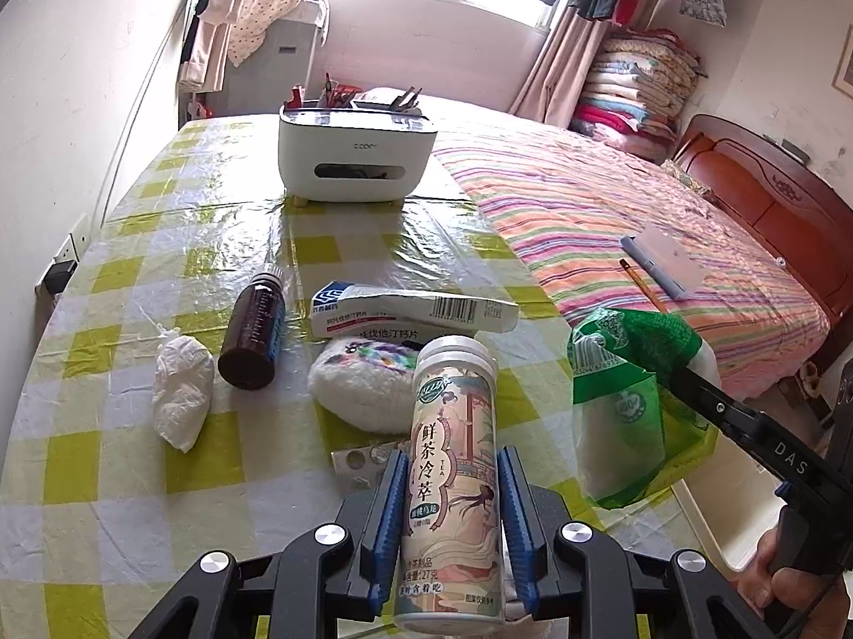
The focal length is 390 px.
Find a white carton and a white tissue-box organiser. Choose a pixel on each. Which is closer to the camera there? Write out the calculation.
White carton: pixel (379, 313), depth ≈ 28.5 cm
White tissue-box organiser: pixel (335, 155), depth ≈ 38.7 cm
Compare the depths: 28.5 < 38.7
Closer to the camera: white carton
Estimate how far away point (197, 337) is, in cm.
26.8
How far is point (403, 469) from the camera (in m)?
0.109
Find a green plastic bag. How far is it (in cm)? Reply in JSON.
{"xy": [636, 437], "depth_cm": 15.8}
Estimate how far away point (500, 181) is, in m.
0.675
